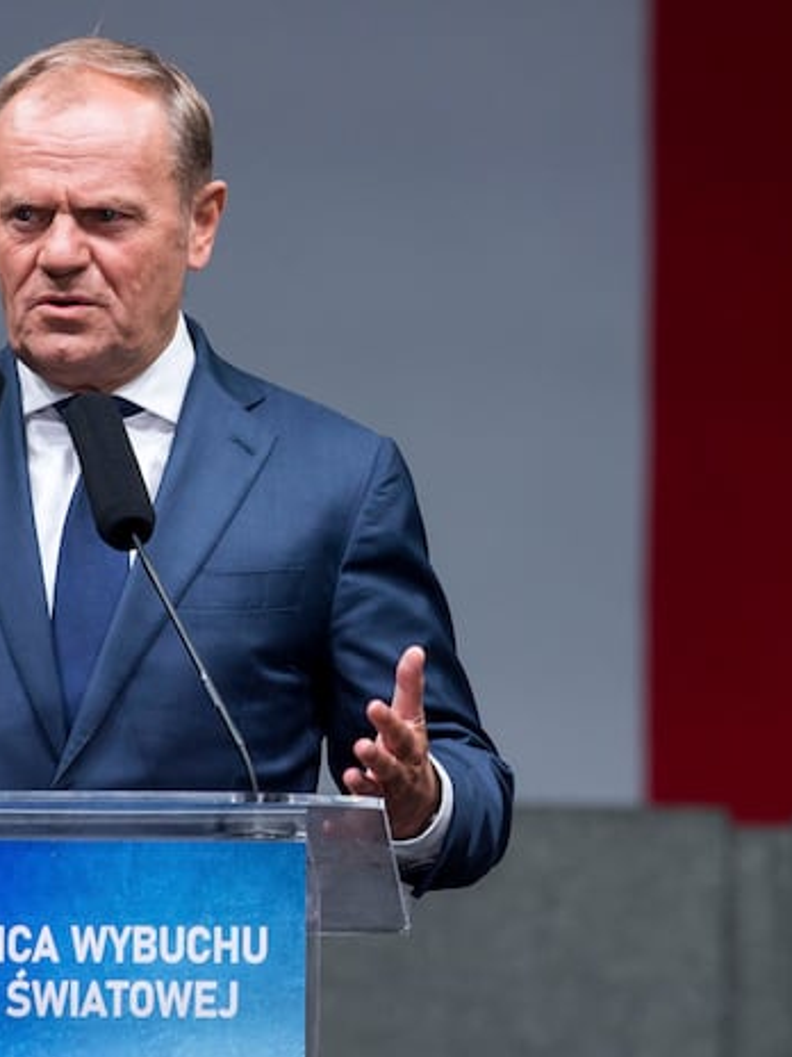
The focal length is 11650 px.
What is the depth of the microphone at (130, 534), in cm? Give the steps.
Edges: (99, 393), (250, 791)
Actual size across the line of sight ≈ 27.5 cm
Apparent size = √((250 - 99)² + (791 - 393)²) = 426 px
Depth = focal length × actual size / apparent size = 11650 × 27.5 / 426 = 752.1 cm
